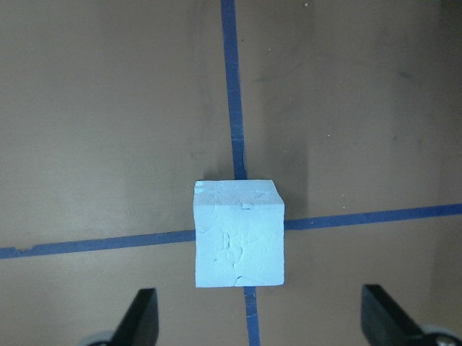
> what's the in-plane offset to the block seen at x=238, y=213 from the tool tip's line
Needs 0.8 cm left and 2.6 cm up to point at the block seen at x=238, y=213.
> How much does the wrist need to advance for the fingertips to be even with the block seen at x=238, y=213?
Something like 5.9 cm.
